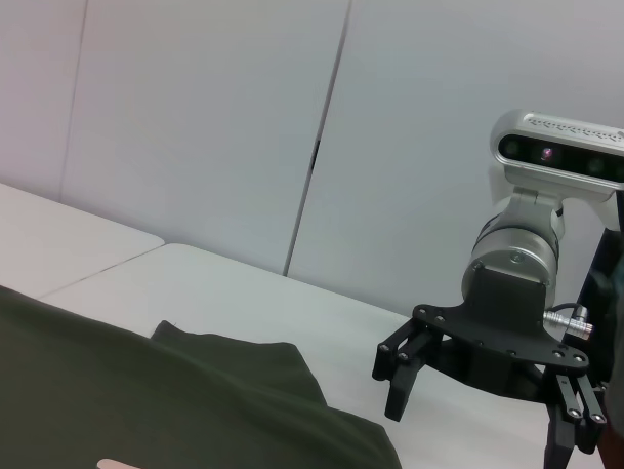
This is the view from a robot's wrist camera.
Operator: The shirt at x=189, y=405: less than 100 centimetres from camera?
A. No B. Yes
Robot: B.
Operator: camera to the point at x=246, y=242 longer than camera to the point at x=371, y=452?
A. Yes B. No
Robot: A.
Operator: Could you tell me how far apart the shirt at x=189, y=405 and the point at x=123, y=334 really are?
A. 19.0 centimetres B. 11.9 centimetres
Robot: B.
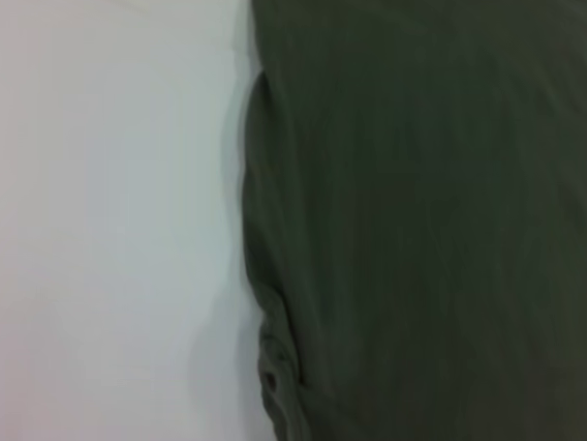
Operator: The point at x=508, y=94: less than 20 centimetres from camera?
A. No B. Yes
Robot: A.
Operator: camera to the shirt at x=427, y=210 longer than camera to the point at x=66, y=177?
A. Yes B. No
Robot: A.
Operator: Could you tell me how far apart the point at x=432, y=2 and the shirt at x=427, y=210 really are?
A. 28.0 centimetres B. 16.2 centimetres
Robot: B.
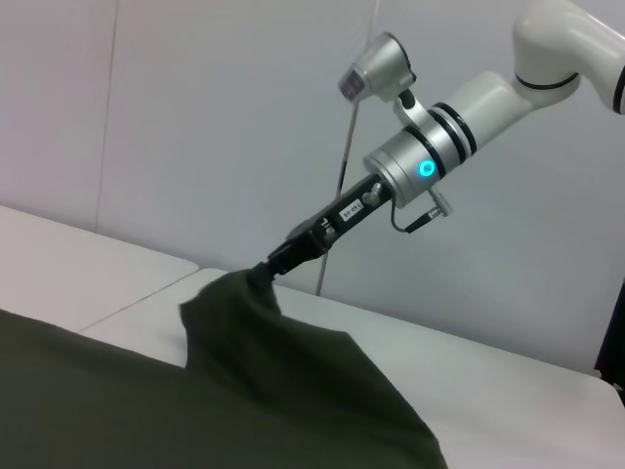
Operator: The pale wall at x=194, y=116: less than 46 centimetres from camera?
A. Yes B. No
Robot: B.
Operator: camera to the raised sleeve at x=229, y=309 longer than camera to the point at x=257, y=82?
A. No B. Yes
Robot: A.
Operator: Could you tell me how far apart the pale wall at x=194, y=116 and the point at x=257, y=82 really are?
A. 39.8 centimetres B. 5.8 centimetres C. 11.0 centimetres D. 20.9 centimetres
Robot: C.
